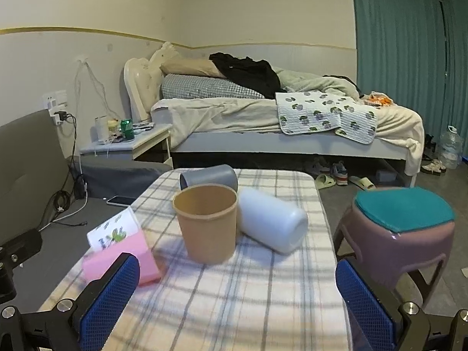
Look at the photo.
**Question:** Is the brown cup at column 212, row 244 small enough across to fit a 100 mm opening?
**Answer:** yes

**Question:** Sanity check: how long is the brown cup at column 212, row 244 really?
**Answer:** 114 mm

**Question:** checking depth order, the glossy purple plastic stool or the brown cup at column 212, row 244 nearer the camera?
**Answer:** the brown cup

